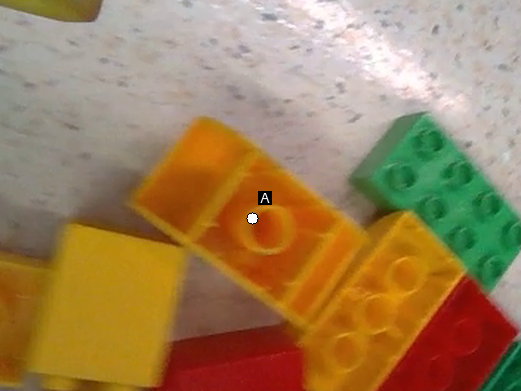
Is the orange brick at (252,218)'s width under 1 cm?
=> no
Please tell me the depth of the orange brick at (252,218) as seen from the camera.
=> approx. 15.5 cm
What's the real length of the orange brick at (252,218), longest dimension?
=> approx. 6.2 cm
